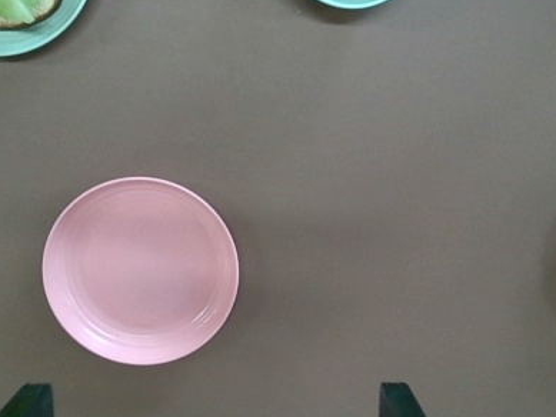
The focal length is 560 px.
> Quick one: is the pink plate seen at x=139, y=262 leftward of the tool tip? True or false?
True
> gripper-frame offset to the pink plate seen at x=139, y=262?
Left: 4.3 inches / down: 2.1 inches / forward: 16.4 inches
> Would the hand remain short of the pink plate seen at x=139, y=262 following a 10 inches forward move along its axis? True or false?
True
